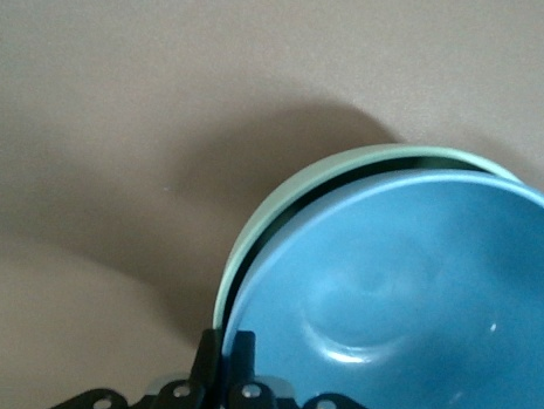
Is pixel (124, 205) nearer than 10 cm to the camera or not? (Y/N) N.
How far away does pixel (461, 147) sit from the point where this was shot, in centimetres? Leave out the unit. 21.3
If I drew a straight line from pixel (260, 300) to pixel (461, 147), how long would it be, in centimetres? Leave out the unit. 11.8
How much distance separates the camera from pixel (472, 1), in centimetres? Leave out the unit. 19.2
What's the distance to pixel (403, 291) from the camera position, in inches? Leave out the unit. 7.7
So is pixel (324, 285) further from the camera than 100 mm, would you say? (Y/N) Y.
